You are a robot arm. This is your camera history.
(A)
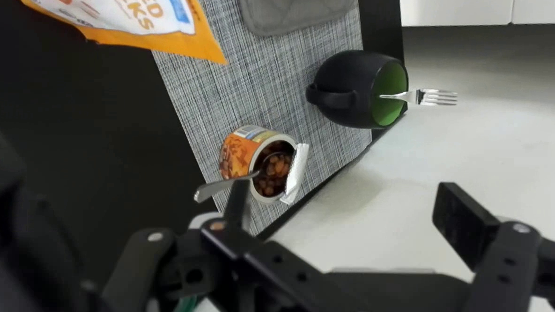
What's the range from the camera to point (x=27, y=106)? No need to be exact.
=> 0.28 m
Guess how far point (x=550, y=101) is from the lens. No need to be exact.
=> 0.61 m
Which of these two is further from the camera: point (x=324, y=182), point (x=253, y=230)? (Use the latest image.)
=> Point (x=324, y=182)
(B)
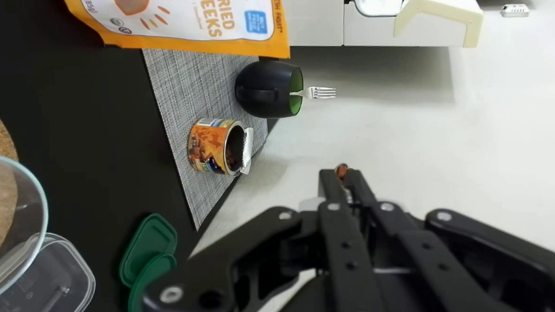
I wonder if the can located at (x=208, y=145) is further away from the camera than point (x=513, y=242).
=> Yes
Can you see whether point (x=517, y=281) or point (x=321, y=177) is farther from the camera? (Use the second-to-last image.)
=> Point (x=321, y=177)
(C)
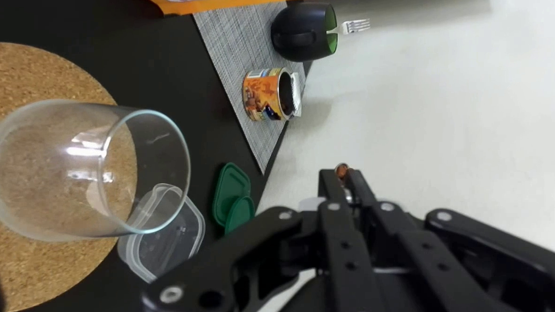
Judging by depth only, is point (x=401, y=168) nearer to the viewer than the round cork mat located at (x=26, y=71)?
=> No
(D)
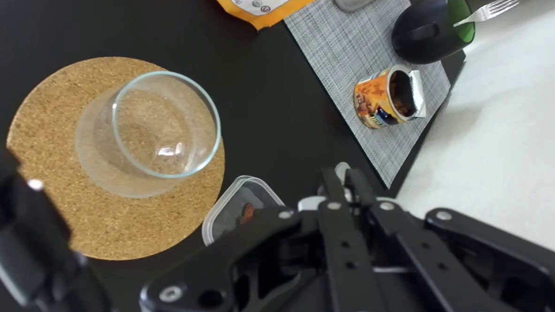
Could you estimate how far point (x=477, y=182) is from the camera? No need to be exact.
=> 0.49 m
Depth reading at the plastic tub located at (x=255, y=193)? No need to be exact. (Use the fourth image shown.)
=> 0.37 m
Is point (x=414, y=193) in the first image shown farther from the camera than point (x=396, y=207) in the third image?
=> Yes
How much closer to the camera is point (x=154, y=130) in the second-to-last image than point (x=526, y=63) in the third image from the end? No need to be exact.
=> 0.78 m
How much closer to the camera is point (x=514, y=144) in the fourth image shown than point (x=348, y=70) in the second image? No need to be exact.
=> 0.57 m
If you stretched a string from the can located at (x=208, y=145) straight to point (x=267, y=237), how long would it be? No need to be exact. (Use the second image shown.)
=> 0.39 m
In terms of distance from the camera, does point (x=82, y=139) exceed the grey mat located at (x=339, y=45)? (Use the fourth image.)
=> No
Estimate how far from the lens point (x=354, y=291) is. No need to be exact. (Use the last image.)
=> 0.08 m
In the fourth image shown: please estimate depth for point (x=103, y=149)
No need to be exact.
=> 0.23 m
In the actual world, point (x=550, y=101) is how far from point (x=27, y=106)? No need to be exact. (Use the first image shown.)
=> 0.77 m
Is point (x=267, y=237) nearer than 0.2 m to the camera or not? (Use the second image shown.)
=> Yes
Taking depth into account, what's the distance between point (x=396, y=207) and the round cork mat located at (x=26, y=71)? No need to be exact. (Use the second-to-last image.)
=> 0.26 m
